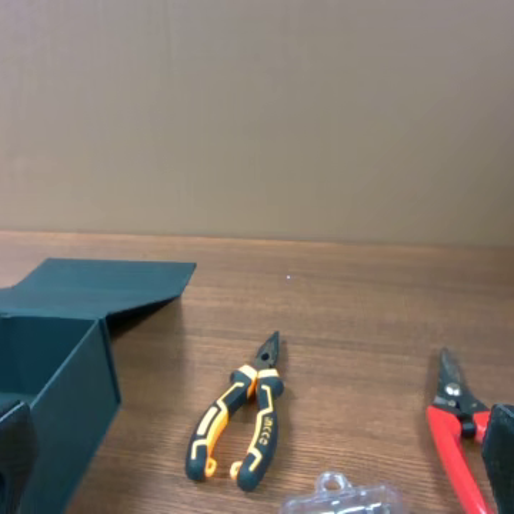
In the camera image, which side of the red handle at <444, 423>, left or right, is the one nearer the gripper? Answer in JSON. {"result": "left"}
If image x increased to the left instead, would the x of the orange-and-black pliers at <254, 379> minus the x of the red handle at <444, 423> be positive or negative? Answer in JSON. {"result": "positive"}
